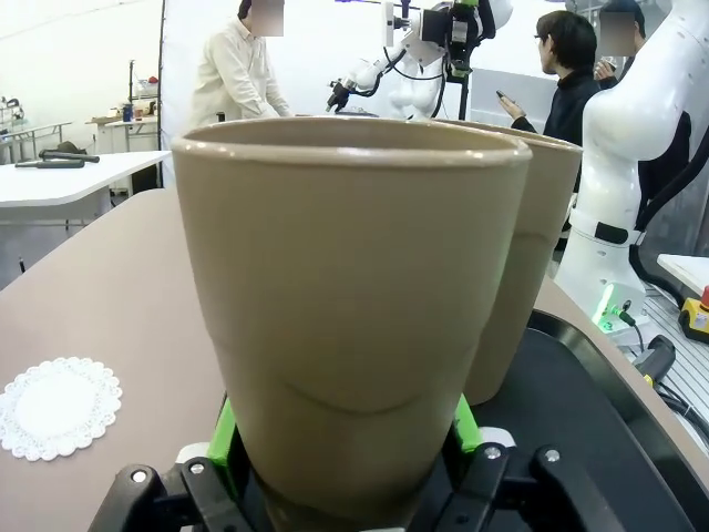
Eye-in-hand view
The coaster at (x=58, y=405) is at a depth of 19.2 cm.
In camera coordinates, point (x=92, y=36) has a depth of 321.8 cm.
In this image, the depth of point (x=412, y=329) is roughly 6.8 cm.
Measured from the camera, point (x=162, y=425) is 19.8 cm away.
